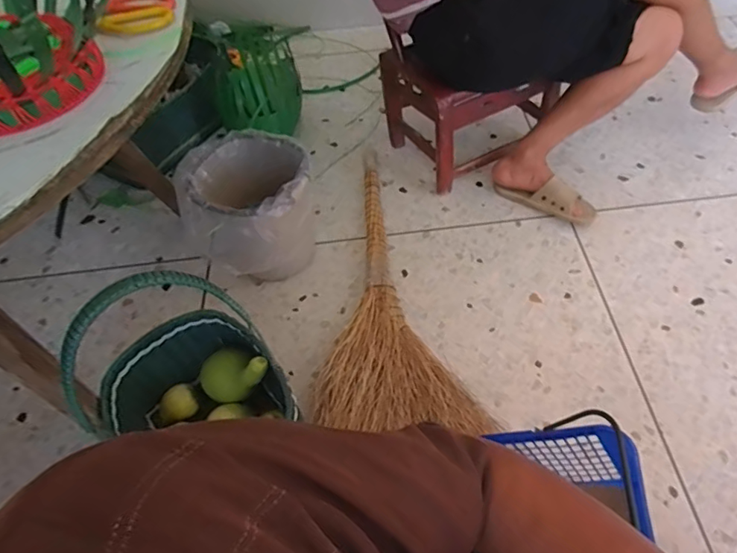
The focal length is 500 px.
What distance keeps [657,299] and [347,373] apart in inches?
27.53

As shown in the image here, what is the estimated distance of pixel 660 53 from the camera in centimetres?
105.0

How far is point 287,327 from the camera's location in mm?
1150

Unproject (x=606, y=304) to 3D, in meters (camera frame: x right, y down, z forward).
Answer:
(0.525, 0.062, 1.069)

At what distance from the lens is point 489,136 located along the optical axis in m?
1.45

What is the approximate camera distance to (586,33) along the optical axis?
101.0cm

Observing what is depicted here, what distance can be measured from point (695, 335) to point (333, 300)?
0.79m

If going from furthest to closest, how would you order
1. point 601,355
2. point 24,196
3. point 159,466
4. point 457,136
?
point 457,136 > point 601,355 > point 24,196 > point 159,466

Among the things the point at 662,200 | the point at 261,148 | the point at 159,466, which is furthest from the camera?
the point at 662,200

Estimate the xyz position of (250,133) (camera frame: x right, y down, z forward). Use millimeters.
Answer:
(-251, -310, 1117)

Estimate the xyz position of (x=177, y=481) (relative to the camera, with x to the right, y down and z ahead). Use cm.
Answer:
(-6.7, 7.3, 18.6)

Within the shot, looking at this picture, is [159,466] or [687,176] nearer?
[159,466]

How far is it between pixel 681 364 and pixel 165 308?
1.15m

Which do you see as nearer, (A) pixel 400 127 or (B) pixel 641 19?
(B) pixel 641 19

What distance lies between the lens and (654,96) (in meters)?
1.49

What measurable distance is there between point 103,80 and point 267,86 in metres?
0.84

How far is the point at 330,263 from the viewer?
1.23 metres

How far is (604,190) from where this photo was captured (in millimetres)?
1269

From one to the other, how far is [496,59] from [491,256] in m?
0.43

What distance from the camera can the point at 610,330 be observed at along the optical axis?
1031mm

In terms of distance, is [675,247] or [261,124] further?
[261,124]

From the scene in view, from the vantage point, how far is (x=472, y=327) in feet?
3.52

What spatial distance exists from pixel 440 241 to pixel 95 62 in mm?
801
